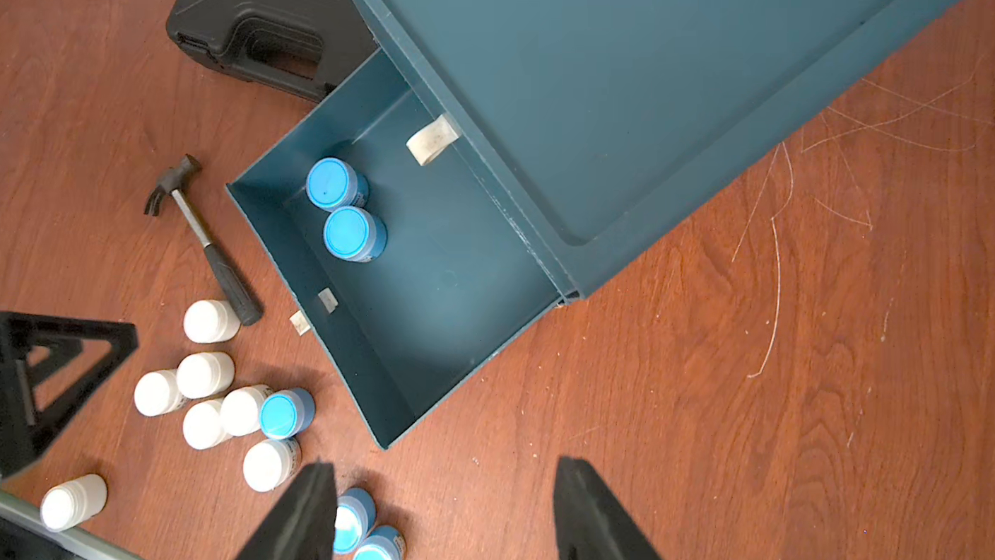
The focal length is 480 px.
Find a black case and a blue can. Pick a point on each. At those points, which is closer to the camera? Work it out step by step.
Black case: pixel (261, 6), depth: about 40.4 cm
Blue can: pixel (337, 188), depth: about 33.1 cm
Comparison: 33.1 < 40.4
Closer to the camera: blue can
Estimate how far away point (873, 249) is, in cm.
35.4
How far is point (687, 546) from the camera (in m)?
0.342
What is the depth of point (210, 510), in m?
0.403
